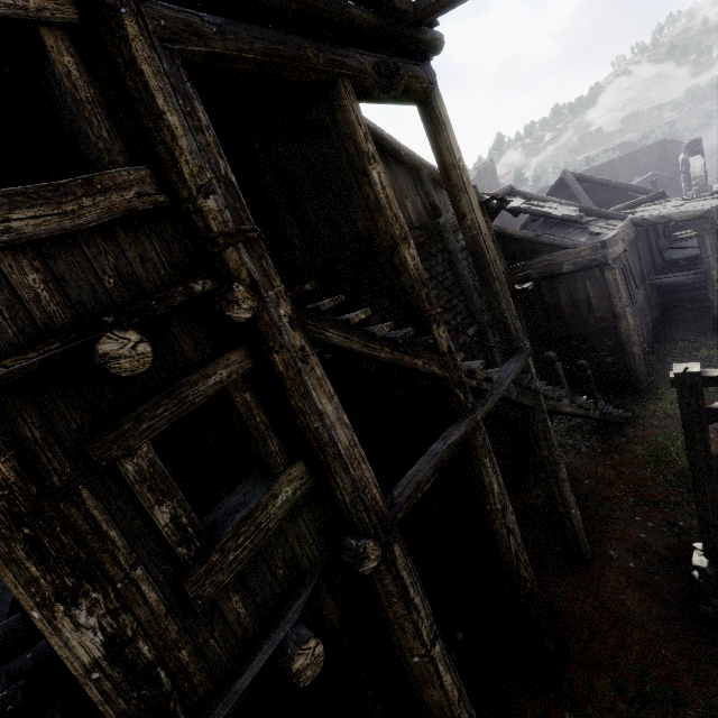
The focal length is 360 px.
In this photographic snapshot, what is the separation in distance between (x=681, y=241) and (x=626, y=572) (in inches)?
871

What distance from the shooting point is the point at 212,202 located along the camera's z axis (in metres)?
3.03

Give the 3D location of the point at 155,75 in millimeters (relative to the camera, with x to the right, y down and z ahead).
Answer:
(-1593, -2216, 2809)

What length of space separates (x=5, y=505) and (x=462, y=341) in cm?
883

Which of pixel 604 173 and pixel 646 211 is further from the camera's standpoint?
pixel 604 173

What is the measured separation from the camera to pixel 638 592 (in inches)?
279

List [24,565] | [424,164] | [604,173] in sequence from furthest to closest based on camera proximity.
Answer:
[604,173], [424,164], [24,565]

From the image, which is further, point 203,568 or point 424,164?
point 424,164

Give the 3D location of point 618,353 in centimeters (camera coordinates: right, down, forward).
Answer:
(934, -18, 1291)

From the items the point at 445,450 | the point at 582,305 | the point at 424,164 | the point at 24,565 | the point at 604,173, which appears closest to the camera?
the point at 24,565

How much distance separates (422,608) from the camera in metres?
4.09

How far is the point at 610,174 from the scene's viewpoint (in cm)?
4759

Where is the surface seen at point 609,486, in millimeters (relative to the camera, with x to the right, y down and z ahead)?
(6722, 3414, 9625)

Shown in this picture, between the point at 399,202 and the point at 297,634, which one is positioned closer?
the point at 297,634

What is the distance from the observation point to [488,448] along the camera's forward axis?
5.48 metres

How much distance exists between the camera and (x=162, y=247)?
2975mm

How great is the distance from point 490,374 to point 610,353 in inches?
397

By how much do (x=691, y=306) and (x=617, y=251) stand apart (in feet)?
25.2

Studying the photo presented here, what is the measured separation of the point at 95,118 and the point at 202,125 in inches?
29.5

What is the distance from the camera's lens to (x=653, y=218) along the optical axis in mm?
14766

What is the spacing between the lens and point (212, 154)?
120 inches

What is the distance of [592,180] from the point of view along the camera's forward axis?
2250 centimetres

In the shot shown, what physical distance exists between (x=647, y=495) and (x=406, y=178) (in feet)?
32.5
